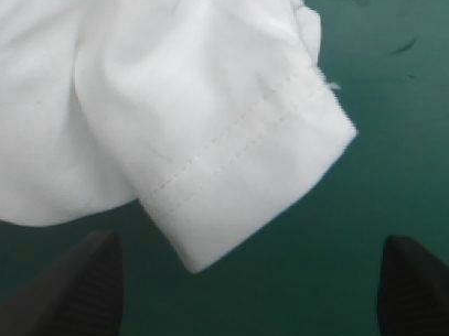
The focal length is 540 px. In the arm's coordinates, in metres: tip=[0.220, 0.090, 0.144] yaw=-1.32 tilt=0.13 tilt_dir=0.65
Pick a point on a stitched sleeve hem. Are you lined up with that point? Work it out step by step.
Stitched sleeve hem: at (257, 166)
Spot straight below the gripper: (253, 242)
Error right in the image ≈ 0.001 m
Error up in the image ≈ 0.019 m
Image right, in the arm's axes = (cos(yaw), sin(yaw)) = (cos(-1.32), sin(-1.32)) = (0.248, -0.969)
Image up, in the arm's axes = (-sin(yaw), cos(yaw)) = (0.969, 0.248)
Move = error right × image right + error up × image up = 0.001 × (0.248, -0.969) + 0.019 × (0.969, 0.248) = (0.019, 0.004) m
New position = tip + move = (0.220, 0.090) + (0.019, 0.004) = (0.239, 0.094) m
Distance to move = √(0.019² + 0.004²) = 0.019 m
Lined up (within 0.02 m)? 0.019 < 0.02, so yes
